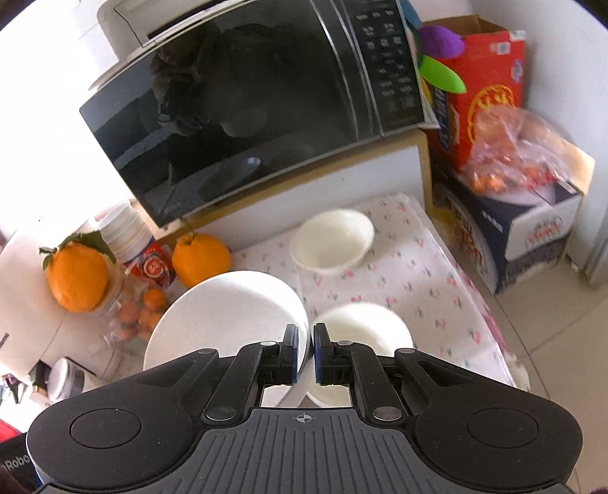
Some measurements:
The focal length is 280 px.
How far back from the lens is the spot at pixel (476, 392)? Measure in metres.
0.058 m from the camera.
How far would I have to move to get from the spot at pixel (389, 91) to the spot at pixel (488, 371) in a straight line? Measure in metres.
I'd say 0.357 m.
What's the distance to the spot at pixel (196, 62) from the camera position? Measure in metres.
Looks like 0.261 m.
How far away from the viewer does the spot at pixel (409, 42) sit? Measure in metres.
Depth: 0.266 m.
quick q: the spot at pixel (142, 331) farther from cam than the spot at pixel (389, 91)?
yes
